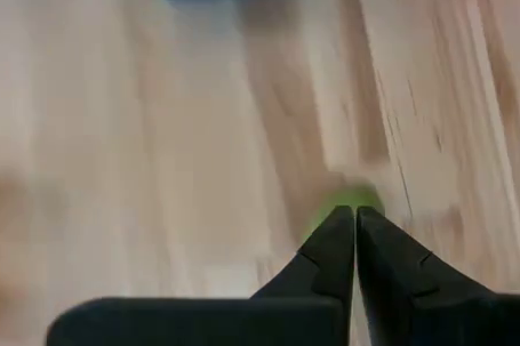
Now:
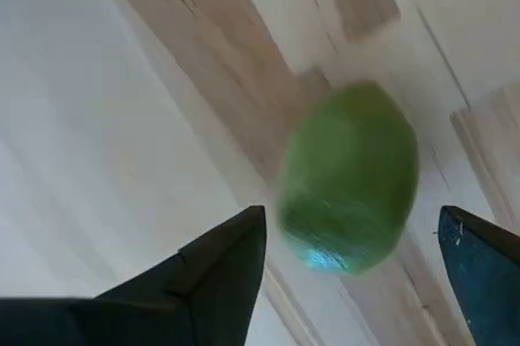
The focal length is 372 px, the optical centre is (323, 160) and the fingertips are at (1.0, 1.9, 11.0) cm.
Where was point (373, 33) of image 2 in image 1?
[375, 165]
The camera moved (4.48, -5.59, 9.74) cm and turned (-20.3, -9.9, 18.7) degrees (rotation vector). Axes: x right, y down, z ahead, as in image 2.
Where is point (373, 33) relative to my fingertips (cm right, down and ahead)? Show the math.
In image 1: (375, 165)
Lens distortion: small
Corrected for the turn = (375, 165) rotated by (20.3, 9.9, -18.7) degrees = (424, -3)
Parallax in x = 424 - 373 = 51 px
Pixels from centre = 424 - 323 = 101 px
Depth = (focal length * move right - pixels from centre * move ahead) / parallax = (372 * 4.48 - 101 * 9.74) / 51 = (1666.56 - 983.74) / 51 = 682.82 / 51 = 13.4 cm
Right of the camera = (x - centre x) * depth / focal length = (373 - 323) * 13.4 / 372 = 1.8 cm
Down from the camera = (y - centre y) * depth / focal length = (33 - 160) * 13.4 / 372 = -4.6 cm
Offset = (right, down, depth) - fingertips = (1.8, -4.6, 13.4) - (1.0, 1.9, 11.0) = (0.8, -6.5, 2.4) cm
Between the fingers? no
